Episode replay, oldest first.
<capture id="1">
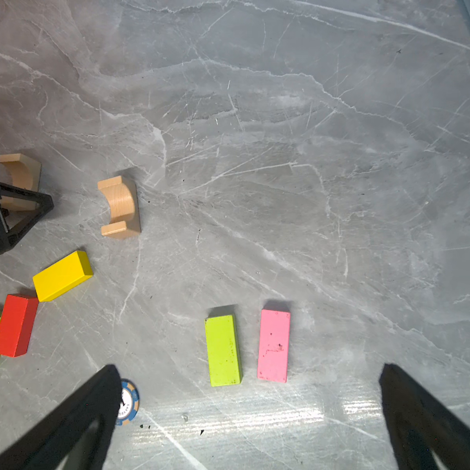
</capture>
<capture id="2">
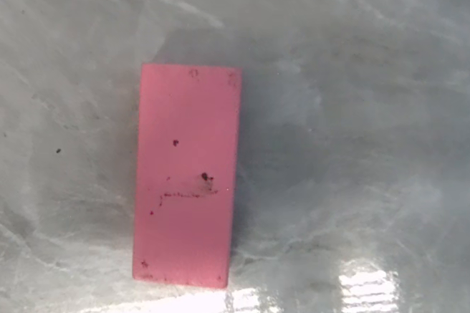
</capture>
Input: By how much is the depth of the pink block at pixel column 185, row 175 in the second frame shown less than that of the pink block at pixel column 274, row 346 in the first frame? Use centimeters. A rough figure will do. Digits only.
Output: 11
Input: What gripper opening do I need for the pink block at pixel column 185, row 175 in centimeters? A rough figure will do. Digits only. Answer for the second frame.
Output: 3
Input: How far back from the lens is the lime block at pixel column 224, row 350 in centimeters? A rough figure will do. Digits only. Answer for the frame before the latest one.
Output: 26
